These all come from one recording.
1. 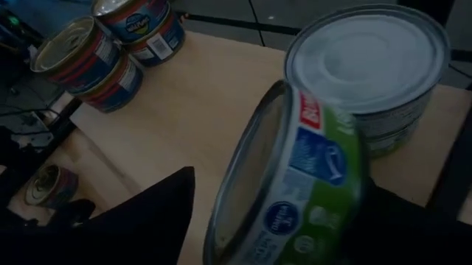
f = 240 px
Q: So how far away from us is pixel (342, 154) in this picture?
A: 2.9 in.
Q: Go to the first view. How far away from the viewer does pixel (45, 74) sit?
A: 9.5 in.
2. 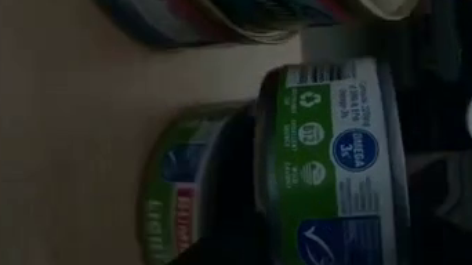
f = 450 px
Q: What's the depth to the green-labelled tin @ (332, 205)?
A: 3.7 in.
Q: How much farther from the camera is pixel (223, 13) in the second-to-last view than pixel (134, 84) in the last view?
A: 70.0 in.
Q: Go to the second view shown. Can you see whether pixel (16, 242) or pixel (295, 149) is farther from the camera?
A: Pixel (16, 242).
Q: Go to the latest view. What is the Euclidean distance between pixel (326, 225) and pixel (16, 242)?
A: 3.3 in.
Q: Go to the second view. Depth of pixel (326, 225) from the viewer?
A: 3.7 in.
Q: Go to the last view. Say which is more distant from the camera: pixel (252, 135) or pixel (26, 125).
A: Pixel (252, 135).
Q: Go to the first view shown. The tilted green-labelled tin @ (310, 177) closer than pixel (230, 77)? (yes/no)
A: Yes.
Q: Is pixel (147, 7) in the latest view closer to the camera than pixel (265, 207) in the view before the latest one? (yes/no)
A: No.
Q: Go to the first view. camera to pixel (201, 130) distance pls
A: 9.3 in.
